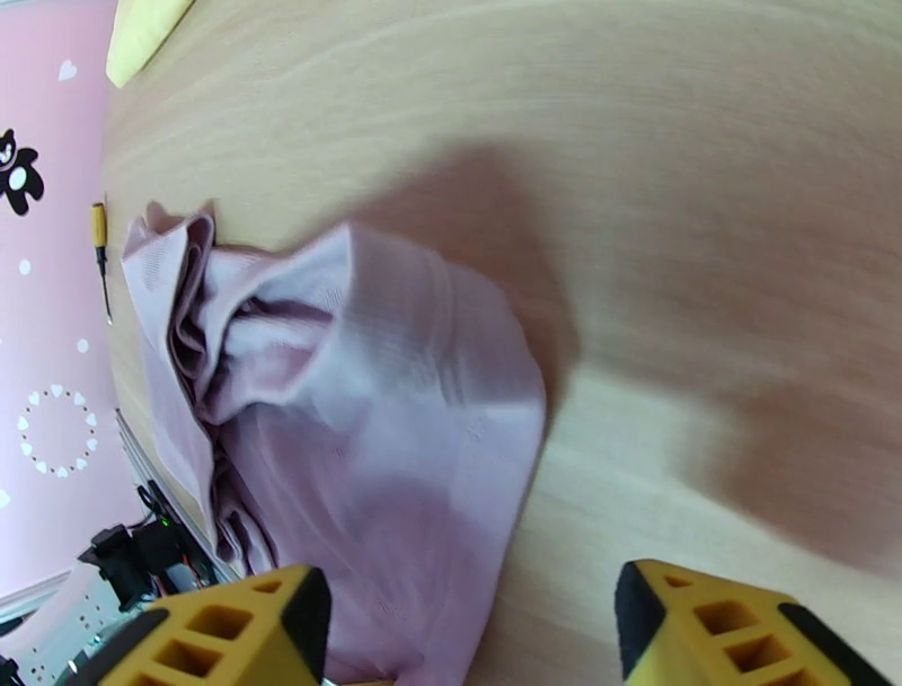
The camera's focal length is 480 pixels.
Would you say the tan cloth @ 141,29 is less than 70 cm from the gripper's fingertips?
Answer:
yes
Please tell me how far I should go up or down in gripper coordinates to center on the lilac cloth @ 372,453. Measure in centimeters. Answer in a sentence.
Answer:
For the arm to point straight at the lilac cloth @ 372,453, its up/down shift in the gripper's frame is 2.7 cm down.
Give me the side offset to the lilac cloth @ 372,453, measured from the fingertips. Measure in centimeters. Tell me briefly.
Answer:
Close to 3.8 cm to the left.
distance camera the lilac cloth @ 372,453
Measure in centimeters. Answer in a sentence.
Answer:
The camera is 17.3 cm from the lilac cloth @ 372,453.
